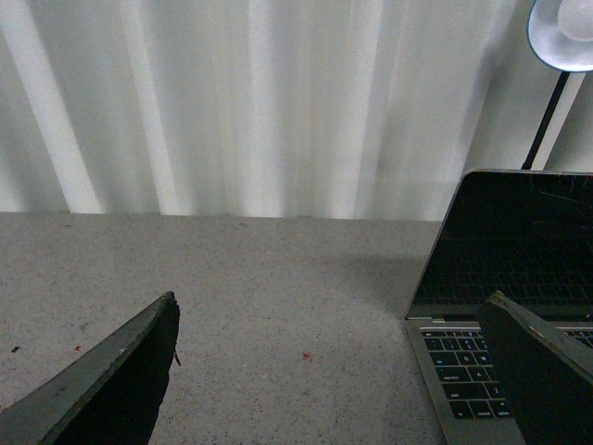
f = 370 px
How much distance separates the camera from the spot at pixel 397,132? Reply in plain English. The spot at pixel 397,132 sits 0.561 meters from the camera.
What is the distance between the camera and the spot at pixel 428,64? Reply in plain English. From the viewpoint of this photo, the spot at pixel 428,64 is 0.510 meters away.
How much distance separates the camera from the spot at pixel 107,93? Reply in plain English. The spot at pixel 107,93 has a depth from the camera of 0.525 meters.
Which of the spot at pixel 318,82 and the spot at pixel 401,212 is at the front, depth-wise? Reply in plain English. For the spot at pixel 318,82 versus the spot at pixel 401,212, closer to the camera is the spot at pixel 318,82.
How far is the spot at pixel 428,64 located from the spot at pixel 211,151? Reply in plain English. distance from the spot at pixel 428,64 to the spot at pixel 211,151 is roughly 0.339 meters
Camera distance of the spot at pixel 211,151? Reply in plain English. The camera depth at the spot at pixel 211,151 is 0.575 meters.
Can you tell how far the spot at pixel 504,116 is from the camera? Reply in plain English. Measured from the camera, the spot at pixel 504,116 is 0.558 meters away.
